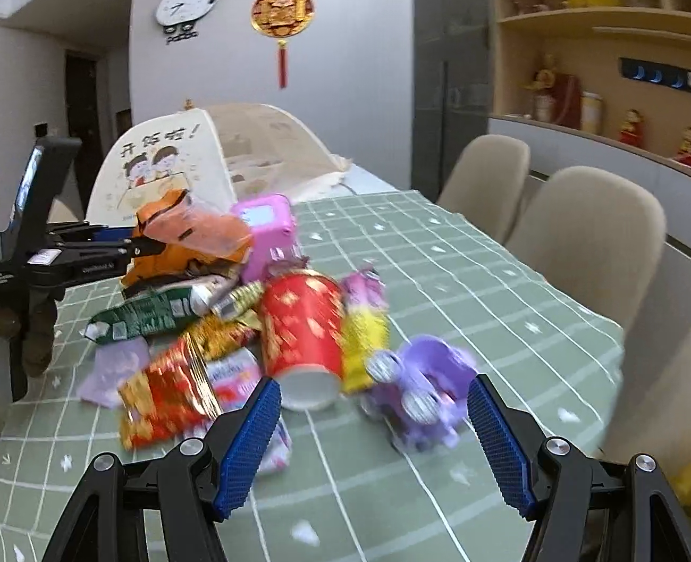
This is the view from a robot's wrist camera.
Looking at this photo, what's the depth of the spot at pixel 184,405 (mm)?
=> 191 millimeters
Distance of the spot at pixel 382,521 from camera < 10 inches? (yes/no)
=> yes
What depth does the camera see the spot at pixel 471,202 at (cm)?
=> 108.2 centimeters
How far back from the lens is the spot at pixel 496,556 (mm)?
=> 116 millimeters
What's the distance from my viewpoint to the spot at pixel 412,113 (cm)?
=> 195.1 centimeters
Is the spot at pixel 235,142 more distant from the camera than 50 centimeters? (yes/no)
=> yes
